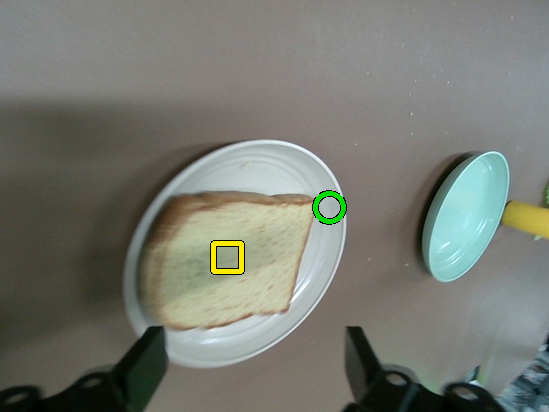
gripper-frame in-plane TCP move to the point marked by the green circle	2.4 inches to the right; 2.0 inches up
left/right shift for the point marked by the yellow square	1.1 inches to the left
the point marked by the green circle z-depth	12.7 inches
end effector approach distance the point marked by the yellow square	3.9 inches
